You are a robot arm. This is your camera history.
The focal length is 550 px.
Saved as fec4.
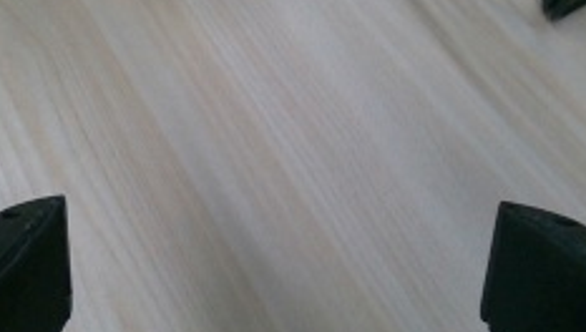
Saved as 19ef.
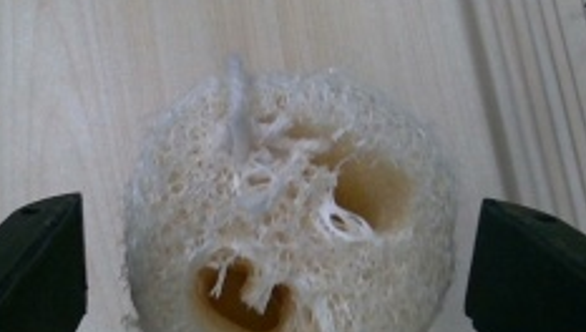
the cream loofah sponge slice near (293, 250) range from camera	9.3 cm
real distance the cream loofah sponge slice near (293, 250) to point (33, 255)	4.1 cm
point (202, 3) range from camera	18.5 cm
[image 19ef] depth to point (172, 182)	9.1 cm
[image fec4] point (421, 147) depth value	18.4 cm
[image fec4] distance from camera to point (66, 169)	17.6 cm
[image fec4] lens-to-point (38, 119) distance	18.1 cm
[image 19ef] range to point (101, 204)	17.2 cm
